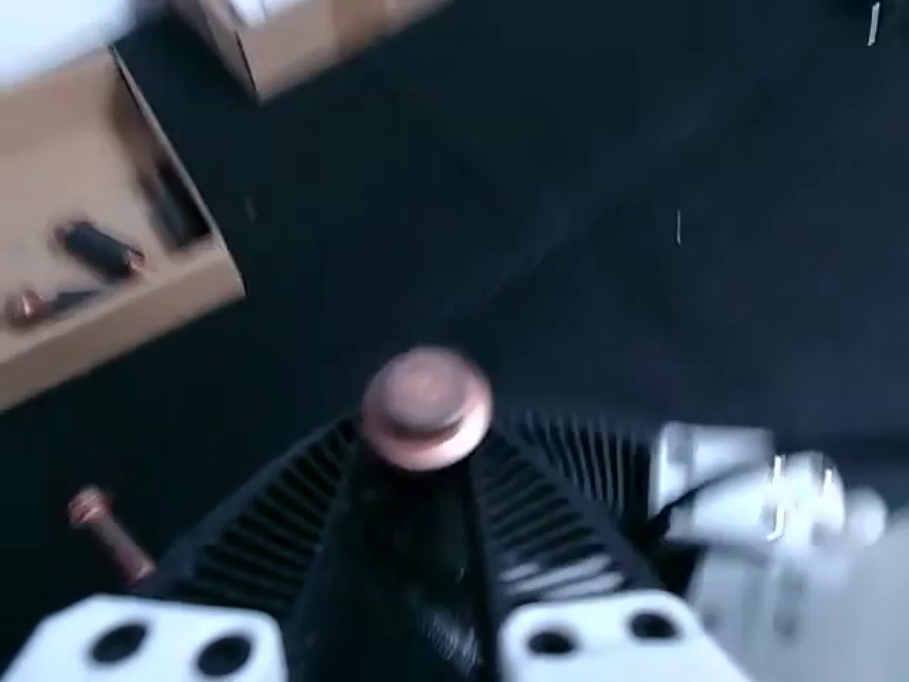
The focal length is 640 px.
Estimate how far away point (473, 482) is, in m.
0.104
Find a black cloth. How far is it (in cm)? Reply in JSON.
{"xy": [475, 188], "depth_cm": 36.9}
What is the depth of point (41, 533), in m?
0.283
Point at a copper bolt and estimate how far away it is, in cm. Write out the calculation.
Pixel: (428, 404)
Endpoints: (376, 376), (478, 444)
Apparent span = sqrt((478 - 376)^2 + (444 - 376)^2) = 123 px
True span ≈ 2.2 cm
Depth = focal length * true span / apparent span = 640 * 2.2 / 123 = 11.4 cm
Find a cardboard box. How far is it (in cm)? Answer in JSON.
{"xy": [80, 134], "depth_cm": 37.8}
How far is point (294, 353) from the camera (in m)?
0.321
